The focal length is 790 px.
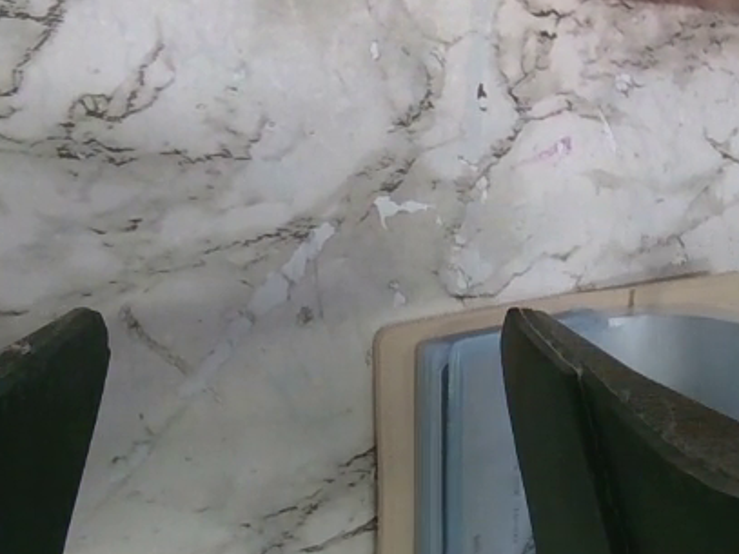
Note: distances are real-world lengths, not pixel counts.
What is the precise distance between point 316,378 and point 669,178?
152 mm

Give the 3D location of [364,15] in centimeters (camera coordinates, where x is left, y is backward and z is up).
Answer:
(0.2, -20.7, 7.0)

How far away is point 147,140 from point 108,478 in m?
0.084

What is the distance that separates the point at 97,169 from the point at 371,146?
0.075 metres

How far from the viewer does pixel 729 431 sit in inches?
3.61

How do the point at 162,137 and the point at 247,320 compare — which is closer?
the point at 162,137

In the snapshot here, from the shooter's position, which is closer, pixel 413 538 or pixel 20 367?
pixel 20 367

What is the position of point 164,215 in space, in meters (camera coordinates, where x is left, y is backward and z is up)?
(0.050, -0.190, 0.015)

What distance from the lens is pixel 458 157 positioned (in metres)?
0.233

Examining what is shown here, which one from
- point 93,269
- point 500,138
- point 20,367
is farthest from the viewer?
point 500,138

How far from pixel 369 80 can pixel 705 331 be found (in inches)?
5.92

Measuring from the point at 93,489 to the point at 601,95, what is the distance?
0.638ft

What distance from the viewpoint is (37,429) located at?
0.112 metres

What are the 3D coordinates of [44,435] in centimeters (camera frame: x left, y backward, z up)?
(4.8, -11.6, -2.3)

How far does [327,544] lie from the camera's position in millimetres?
237

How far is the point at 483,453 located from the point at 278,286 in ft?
0.296

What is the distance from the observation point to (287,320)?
0.214 metres

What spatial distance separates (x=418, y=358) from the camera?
0.239m

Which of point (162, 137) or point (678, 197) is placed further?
point (678, 197)

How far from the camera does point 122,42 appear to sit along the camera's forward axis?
176 mm

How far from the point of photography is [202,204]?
0.638 ft

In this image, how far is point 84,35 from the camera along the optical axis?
0.171 metres

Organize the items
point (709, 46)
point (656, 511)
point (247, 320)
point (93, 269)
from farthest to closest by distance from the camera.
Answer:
1. point (709, 46)
2. point (247, 320)
3. point (93, 269)
4. point (656, 511)
